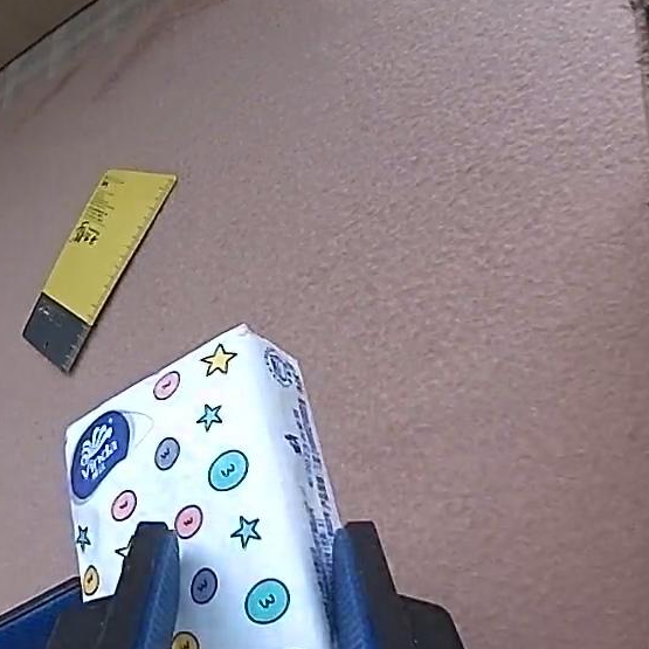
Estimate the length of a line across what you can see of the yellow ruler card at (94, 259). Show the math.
Real span: about 9.8 cm
Edges: (41, 356), (143, 170)
Span in the image = sqrt((143 - 41)^2 + (356 - 170)^2) = 212 px
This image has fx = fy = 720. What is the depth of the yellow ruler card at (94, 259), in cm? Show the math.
Depth = focal length * real span / span in the image = 720 * 9.8 / 212 = 33.3 cm
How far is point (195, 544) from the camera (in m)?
0.123
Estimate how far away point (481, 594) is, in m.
0.184
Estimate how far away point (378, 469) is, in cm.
21.5
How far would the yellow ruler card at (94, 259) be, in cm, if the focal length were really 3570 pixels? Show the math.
Depth = focal length * real span / span in the image = 3570 * 9.8 / 212 = 165.0 cm
